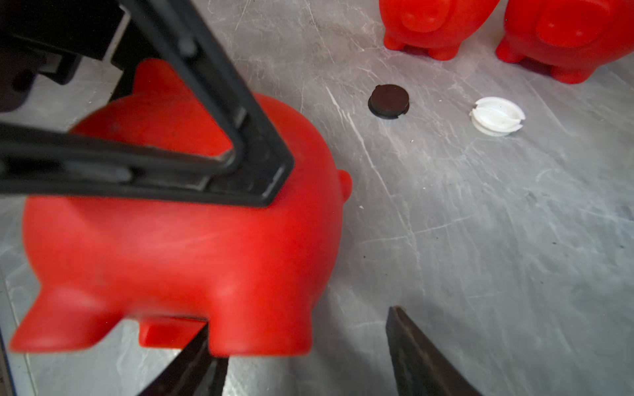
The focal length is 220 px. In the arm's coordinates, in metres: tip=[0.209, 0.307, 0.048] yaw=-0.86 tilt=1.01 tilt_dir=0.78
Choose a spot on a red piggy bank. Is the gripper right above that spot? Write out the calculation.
Red piggy bank: at (175, 266)
Going straight down, the gripper lands at: (318, 324)
Offset right in the picture ≈ -0.030 m
Offset up in the picture ≈ 0.008 m
Picture right, in the arm's axes = (cos(yaw), sin(yaw)) = (cos(-0.86), sin(-0.86)) = (0.652, -0.758)
Picture up, in the arm's axes = (-sin(yaw), cos(yaw)) = (0.758, 0.652)
Move = offset right * picture right + offset up * picture up = -0.030 * (0.652, -0.758) + 0.008 * (0.758, 0.652) = (-0.013, 0.028) m
Target = tip + move = (0.209, 0.307) + (-0.013, 0.028) = (0.196, 0.335) m
Distance to move = sqrt((-0.013)^2 + 0.028^2) = 0.031 m
Lined up (within 0.02 m)? 0.031 >= 0.02, so no
